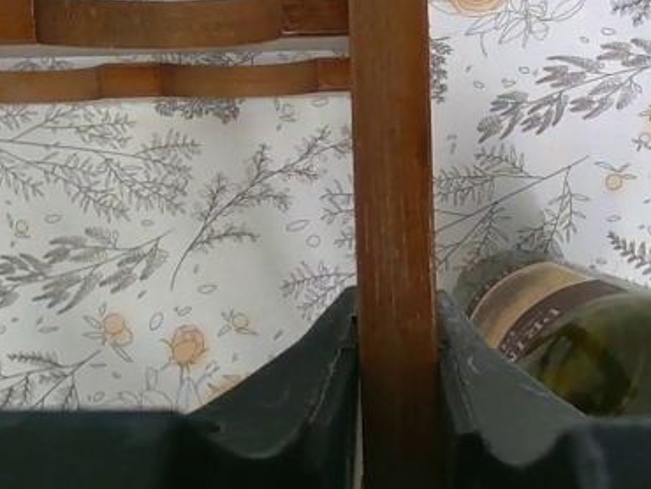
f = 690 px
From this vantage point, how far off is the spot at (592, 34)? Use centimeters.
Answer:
The spot at (592, 34) sits about 33.3 cm away.
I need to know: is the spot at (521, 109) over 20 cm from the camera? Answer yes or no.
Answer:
yes
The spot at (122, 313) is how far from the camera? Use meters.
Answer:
The depth is 0.364 m.
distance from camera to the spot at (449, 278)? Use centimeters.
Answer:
That's 34.8 cm.
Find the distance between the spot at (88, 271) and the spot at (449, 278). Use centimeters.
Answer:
About 18.3 cm, straight-line.
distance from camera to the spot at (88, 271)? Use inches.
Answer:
About 14.3 in.
